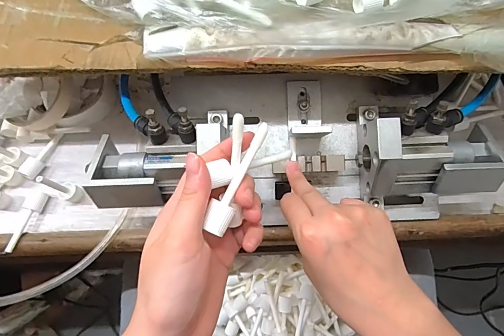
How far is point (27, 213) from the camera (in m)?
0.346
